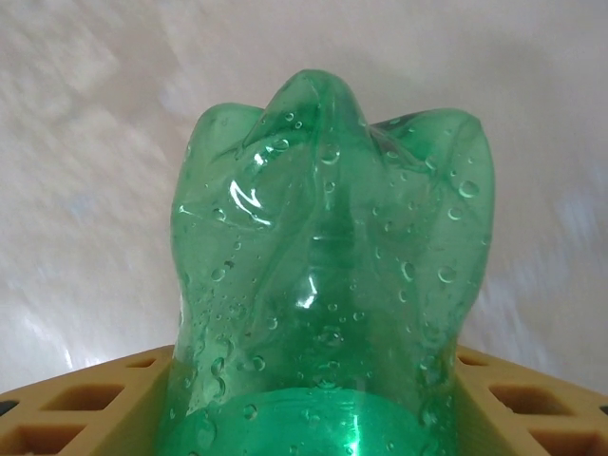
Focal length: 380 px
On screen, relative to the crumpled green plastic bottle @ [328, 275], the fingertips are lower.
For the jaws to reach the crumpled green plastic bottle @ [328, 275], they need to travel 4 mm to the right, 33 mm up and 11 mm back.
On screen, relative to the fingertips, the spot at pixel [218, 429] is lower.
